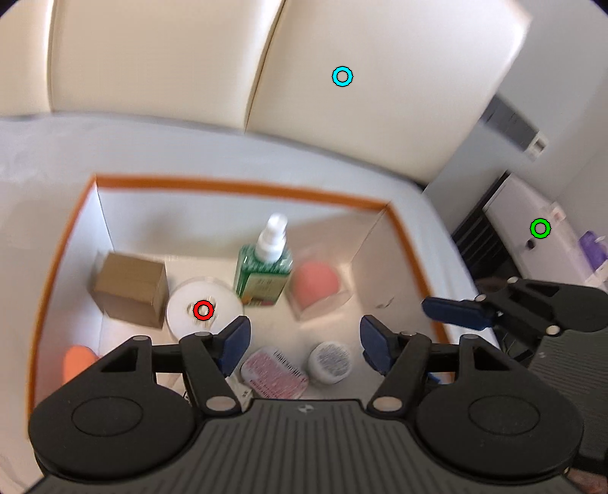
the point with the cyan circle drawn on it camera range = 41.5 cm
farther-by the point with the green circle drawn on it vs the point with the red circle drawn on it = 30.2 cm
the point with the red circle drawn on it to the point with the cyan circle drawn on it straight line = 42.6 cm
